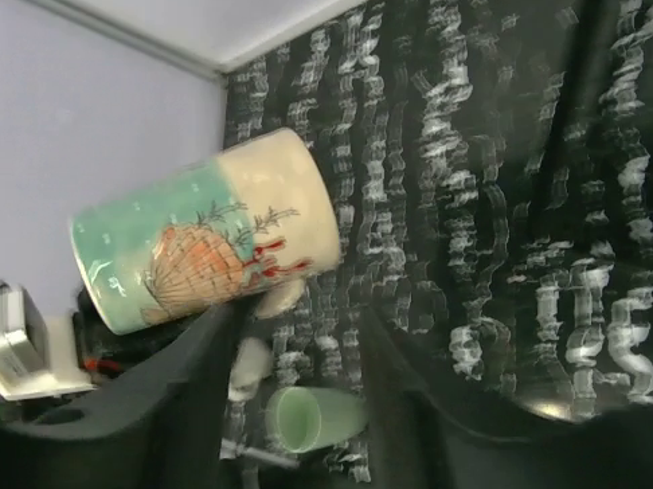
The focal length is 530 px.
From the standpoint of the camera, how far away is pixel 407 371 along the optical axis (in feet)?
0.300

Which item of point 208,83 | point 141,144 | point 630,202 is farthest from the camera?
point 208,83

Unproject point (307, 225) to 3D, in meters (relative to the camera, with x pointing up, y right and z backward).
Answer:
(0.011, -0.011, -0.291)

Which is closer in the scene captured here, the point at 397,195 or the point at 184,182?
the point at 184,182

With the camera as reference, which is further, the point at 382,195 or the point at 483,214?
the point at 382,195

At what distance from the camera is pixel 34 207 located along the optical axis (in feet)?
2.753

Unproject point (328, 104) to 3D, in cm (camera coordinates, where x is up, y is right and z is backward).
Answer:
(22.5, 0.2, -84.7)

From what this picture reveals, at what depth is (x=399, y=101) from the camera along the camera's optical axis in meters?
0.749

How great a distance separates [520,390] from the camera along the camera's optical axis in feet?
1.867

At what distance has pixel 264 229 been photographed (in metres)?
0.285

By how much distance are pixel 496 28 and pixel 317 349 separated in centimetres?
49.2

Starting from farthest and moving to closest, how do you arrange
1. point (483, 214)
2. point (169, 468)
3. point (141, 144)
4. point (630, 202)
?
point (141, 144) > point (483, 214) > point (630, 202) > point (169, 468)

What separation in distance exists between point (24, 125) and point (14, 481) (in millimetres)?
957

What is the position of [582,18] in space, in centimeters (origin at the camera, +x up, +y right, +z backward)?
(23.1, 26.1, -54.7)

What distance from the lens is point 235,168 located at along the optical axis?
29.2 centimetres

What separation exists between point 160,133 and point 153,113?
0.040 m

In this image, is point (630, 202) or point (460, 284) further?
point (460, 284)

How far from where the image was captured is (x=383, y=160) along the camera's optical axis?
0.751 metres

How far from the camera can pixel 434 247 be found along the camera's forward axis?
67.1cm

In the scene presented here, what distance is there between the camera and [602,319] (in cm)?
52.8

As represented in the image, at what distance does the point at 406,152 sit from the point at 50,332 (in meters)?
0.529

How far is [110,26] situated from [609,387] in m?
0.957

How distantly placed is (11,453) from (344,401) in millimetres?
55
